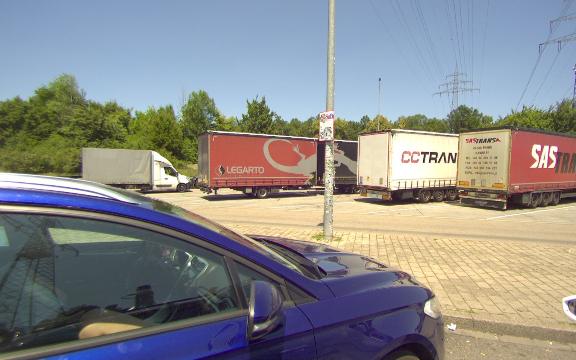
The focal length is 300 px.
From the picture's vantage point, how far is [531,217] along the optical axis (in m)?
12.3

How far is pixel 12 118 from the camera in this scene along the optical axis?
37313 mm

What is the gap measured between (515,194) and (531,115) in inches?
1166

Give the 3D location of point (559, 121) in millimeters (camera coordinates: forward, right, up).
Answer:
(35551, 32437, 7051)

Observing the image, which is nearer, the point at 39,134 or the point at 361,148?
the point at 361,148

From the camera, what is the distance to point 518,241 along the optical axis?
21.0 ft

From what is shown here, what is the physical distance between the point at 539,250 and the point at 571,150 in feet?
58.2

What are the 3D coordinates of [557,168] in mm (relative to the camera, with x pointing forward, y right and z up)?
(17233, 15618, 770)

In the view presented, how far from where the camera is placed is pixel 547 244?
6198 mm

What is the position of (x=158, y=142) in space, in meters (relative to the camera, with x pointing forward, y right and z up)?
(36.94, -16.47, 4.73)

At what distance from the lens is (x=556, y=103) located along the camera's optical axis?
117 feet

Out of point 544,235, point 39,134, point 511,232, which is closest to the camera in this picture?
point 544,235

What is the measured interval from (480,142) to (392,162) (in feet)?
14.5

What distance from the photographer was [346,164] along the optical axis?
22721 mm

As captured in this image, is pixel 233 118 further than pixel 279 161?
Yes

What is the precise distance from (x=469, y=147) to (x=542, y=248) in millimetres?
11165

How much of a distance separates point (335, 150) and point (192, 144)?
82.5 feet

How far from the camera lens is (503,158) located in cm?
1414

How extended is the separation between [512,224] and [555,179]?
1034cm

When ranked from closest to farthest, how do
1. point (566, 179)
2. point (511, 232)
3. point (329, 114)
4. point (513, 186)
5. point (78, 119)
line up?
point (329, 114) → point (511, 232) → point (513, 186) → point (566, 179) → point (78, 119)

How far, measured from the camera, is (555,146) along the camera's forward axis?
1694 cm

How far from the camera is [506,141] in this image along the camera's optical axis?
1414cm

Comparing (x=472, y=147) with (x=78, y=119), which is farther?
(x=78, y=119)
